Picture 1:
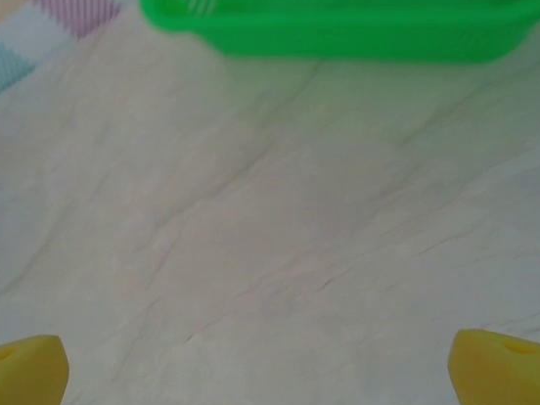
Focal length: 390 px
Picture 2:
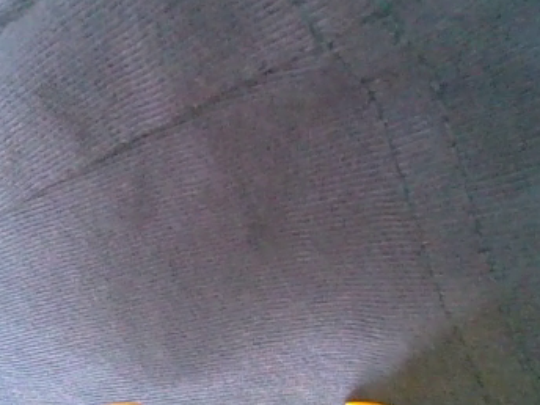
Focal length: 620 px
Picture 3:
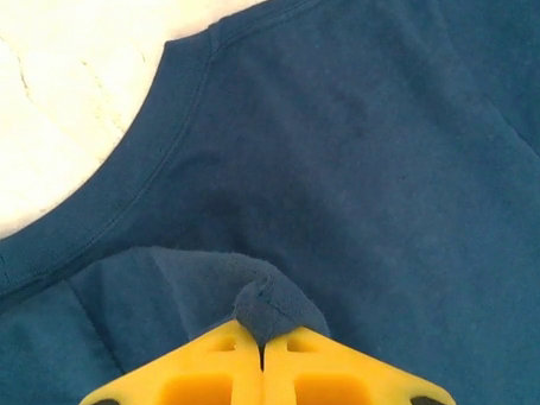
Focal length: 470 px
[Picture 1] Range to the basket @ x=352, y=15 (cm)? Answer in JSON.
{"estimate_cm": 28.8}

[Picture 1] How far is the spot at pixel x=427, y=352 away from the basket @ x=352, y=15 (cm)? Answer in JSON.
{"estimate_cm": 25.2}

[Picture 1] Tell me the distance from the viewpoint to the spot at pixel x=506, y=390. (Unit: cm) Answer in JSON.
{"estimate_cm": 7.6}

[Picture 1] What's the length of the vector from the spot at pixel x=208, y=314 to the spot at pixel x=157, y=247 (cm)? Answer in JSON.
{"estimate_cm": 9.3}

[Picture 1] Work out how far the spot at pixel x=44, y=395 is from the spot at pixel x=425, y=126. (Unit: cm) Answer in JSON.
{"estimate_cm": 32.5}

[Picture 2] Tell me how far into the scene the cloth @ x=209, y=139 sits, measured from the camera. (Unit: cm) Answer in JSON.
{"estimate_cm": 7.9}

